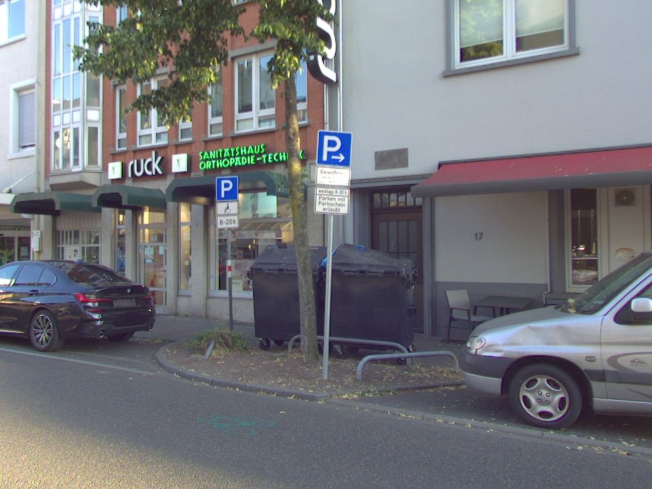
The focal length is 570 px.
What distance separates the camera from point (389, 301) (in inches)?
314

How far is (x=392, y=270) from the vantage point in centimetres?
798

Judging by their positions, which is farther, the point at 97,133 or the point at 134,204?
the point at 97,133

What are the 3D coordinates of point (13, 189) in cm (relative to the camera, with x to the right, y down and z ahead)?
(-925, -157, 1574)

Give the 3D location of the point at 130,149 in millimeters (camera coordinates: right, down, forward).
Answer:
(-4884, -2310, 13597)

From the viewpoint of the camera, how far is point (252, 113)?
12.2 m

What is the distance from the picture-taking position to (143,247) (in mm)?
13445

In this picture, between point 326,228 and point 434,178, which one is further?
point 326,228

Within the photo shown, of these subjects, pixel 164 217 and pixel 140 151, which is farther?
pixel 164 217

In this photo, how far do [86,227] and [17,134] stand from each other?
4.33 metres

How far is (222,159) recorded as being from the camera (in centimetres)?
1236

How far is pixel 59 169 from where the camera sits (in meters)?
14.2

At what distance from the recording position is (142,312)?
9.03 metres

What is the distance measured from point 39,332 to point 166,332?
288 cm

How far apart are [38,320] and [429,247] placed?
6765mm

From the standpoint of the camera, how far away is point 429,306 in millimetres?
10517

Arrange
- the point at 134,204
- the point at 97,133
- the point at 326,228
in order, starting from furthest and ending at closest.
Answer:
the point at 97,133 > the point at 134,204 > the point at 326,228

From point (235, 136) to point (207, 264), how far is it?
2881 mm

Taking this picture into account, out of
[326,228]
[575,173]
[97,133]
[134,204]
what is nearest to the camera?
[575,173]

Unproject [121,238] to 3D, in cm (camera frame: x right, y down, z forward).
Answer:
(-543, -16, 1453)

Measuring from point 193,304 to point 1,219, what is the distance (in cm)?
722

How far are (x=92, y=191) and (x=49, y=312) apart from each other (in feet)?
21.1

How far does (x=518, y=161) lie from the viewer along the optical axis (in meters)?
9.48
